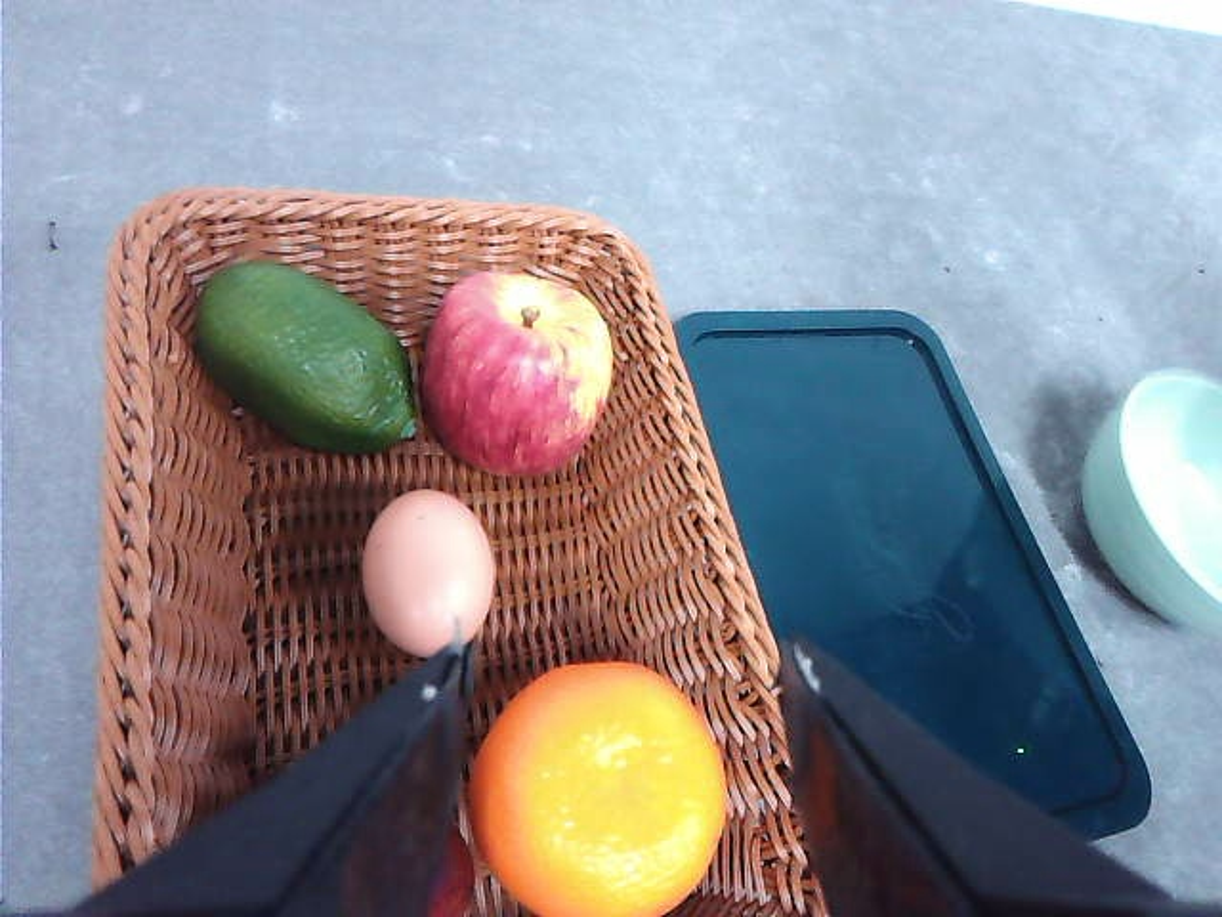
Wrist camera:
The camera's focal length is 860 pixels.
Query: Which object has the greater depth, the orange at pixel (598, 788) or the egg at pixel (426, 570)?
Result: The egg.
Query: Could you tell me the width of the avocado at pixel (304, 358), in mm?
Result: 51 mm.
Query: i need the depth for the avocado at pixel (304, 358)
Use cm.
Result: 29.7 cm.
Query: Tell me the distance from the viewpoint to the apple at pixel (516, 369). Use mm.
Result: 299 mm.
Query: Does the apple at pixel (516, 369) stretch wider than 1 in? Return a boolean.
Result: True
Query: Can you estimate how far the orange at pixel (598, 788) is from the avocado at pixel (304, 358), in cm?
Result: 17.1 cm.
